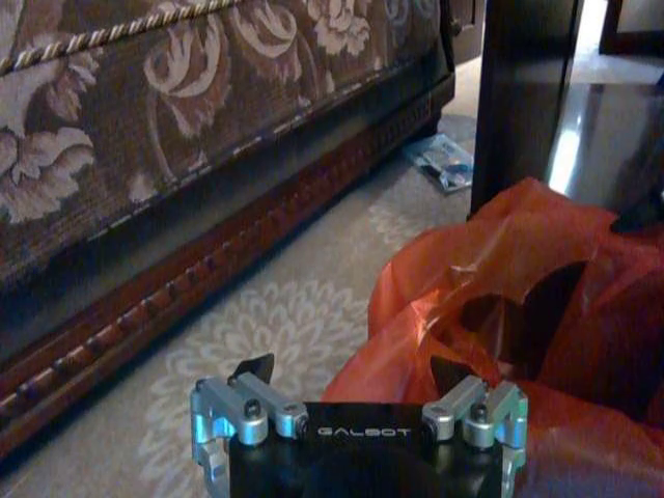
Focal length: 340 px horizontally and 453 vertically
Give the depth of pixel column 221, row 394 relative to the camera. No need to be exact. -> Somewhere near 140 millimetres.
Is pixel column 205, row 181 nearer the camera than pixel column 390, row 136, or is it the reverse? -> Pixel column 205, row 181 is nearer the lens.
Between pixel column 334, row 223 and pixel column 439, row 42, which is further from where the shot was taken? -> Pixel column 439, row 42 is further away.
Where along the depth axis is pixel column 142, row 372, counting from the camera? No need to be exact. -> 633 millimetres.
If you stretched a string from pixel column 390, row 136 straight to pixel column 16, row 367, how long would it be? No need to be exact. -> Approximately 951 millimetres.
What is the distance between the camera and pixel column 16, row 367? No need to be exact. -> Around 436 millimetres.
